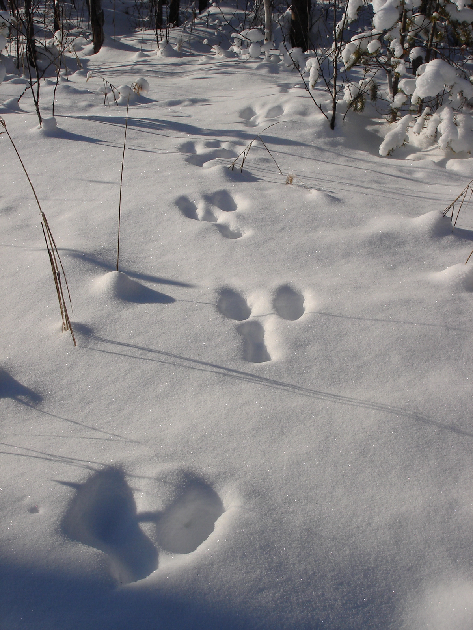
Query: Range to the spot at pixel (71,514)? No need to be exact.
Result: 107 centimetres, roughly.
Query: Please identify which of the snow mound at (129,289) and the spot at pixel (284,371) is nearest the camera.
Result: The spot at pixel (284,371) is nearer the lens.
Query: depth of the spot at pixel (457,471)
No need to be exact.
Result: About 112 centimetres from the camera.
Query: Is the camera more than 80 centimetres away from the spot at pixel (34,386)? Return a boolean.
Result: true
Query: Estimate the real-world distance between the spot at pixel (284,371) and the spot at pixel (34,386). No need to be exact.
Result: Looks like 57 centimetres.
